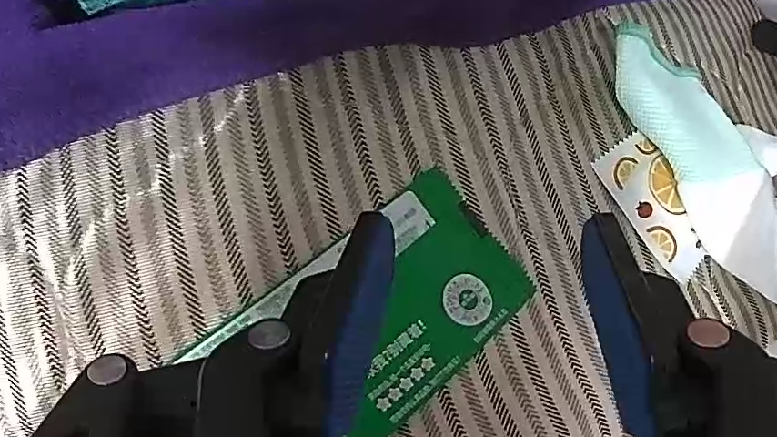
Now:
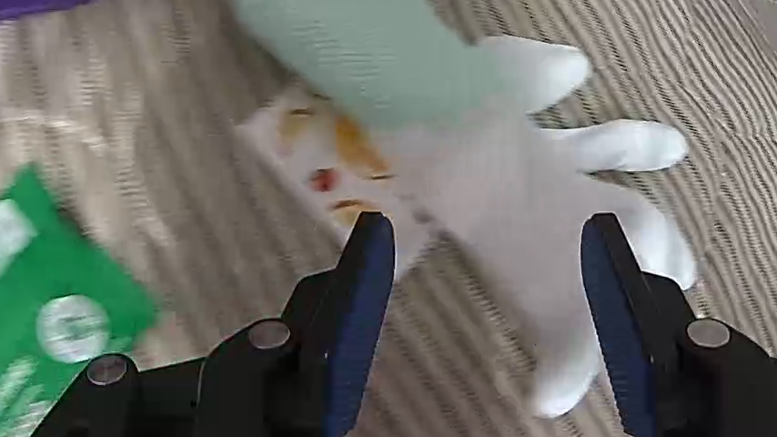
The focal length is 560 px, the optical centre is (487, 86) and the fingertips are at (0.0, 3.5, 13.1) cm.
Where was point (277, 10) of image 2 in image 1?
[635, 85]
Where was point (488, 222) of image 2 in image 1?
[733, 253]
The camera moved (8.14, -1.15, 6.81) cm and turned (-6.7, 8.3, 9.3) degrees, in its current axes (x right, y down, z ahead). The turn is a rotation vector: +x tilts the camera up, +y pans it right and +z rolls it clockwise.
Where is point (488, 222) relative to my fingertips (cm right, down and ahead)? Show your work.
In image 1: (733, 253)
Lens distortion: too large to triangulate
Depth by eye ≈ 16.2 cm
Right of the camera = (x - centre x) × depth / focal length = (488 - 487) × 16.2 / 560 = 0.0 cm
Down from the camera = (y - centre y) × depth / focal length = (222 - 86) × 16.2 / 560 = 3.9 cm
From the fingertips = (right, down, depth) - fingertips = (0.0, 3.9, 16.2) - (0.0, 3.5, 13.1) = (0.0, 0.4, 3.1) cm
Is that point where the fingertips would close? no
